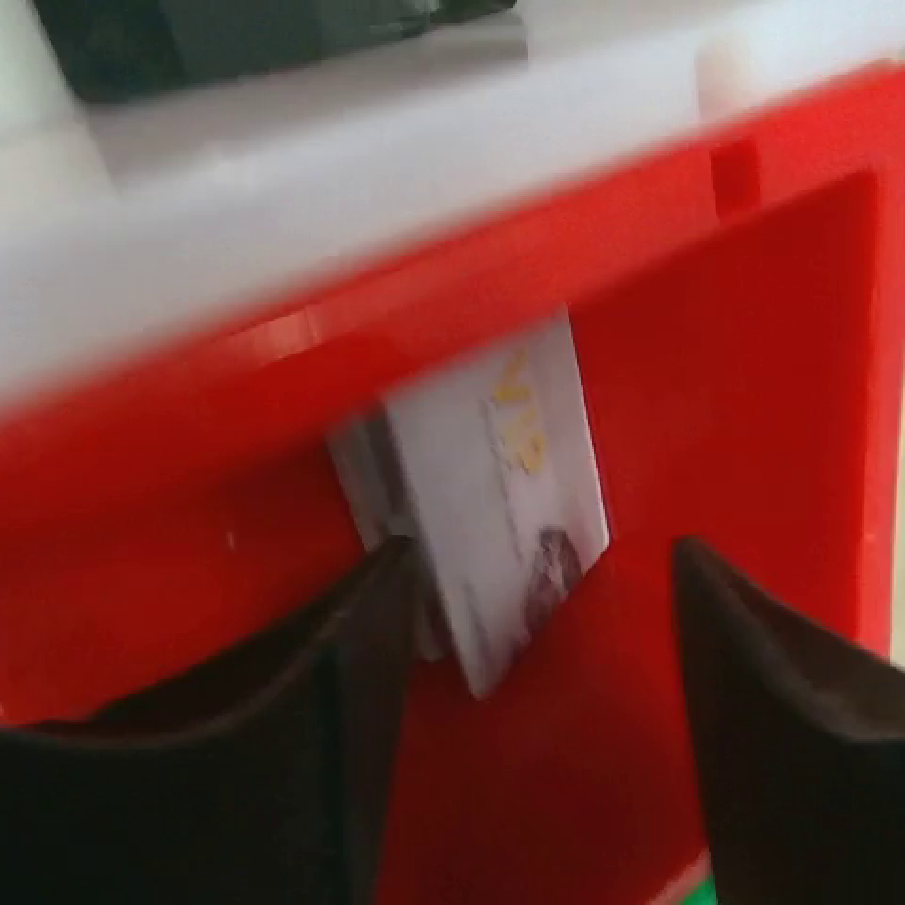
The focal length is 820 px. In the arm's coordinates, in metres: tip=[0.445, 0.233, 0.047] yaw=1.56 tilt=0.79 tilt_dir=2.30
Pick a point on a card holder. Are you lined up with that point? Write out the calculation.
Card holder: pixel (198, 800)
Going straight down, the gripper lands at: (498, 521)
Offset right in the picture ≈ -0.071 m
Offset up in the picture ≈ 0.028 m (measured parallel to the ground, though from here the point appears below the landing spot)
Picture right, in the arm's axes = (cos(yaw), sin(yaw)) = (cos(1.56), sin(1.56)) = (0.011, 1.000)
Picture up, in the arm's axes = (-sin(yaw), cos(yaw)) = (-1.000, 0.011)
Move = offset right × picture right + offset up × picture up = -0.071 × (0.011, 1.000) + 0.028 × (-1.000, 0.011) = (-0.029, -0.071) m
Target = tip + move = (0.445, 0.233) + (-0.029, -0.071) = (0.416, 0.162) m
Distance to move = √((-0.029)² + (-0.071)²) = 0.077 m
Lined up (within 0.02 m)? 0.077 ≥ 0.02, so no
